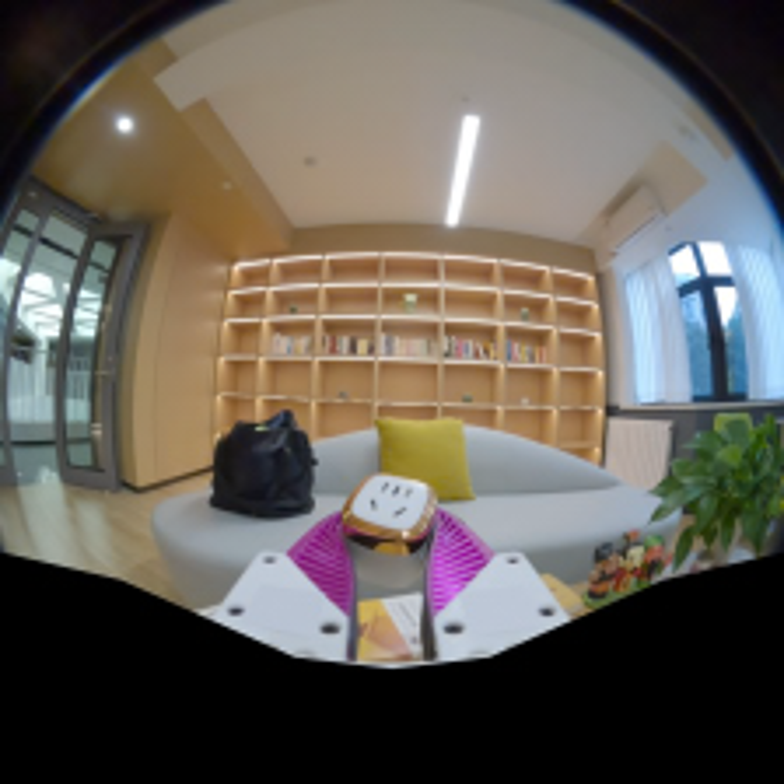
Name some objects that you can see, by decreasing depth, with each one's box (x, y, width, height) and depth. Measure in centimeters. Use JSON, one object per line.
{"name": "wooden bookshelf", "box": [217, 252, 389, 210], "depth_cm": 285.9}
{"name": "yellow pillow", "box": [374, 420, 102, 80], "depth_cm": 126.4}
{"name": "gray sofa", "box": [150, 427, 529, 182], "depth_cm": 113.5}
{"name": "black bag", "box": [210, 410, 105, 108], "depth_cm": 86.7}
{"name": "book", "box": [357, 592, 67, 70], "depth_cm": 35.5}

